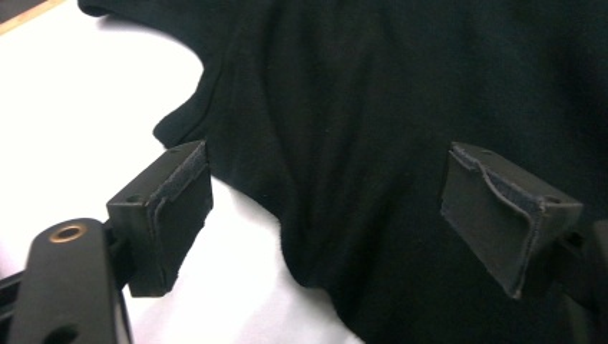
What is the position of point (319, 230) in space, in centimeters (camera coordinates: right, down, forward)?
(0.6, 2.4, 13.2)

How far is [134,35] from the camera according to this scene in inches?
10.17

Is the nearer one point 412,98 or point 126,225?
point 126,225

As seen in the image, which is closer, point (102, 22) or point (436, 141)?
point (436, 141)

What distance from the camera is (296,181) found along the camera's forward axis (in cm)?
14.9

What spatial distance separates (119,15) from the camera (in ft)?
0.871

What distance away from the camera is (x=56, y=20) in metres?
0.297

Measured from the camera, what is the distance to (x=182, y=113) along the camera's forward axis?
18.8 cm

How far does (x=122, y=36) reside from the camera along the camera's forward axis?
0.260 metres

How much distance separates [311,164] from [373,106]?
4.8 cm

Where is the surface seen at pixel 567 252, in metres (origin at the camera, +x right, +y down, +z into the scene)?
(0.057, 0.017, 0.067)

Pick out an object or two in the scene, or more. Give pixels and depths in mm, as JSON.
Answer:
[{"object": "black cloth", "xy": [400, 108], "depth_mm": 164}]

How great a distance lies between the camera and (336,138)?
16.0 centimetres

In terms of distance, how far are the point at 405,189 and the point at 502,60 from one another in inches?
4.15

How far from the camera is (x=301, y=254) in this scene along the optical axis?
0.415 ft

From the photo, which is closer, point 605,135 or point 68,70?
point 605,135

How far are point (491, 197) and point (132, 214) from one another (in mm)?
89

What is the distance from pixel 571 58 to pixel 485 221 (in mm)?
149
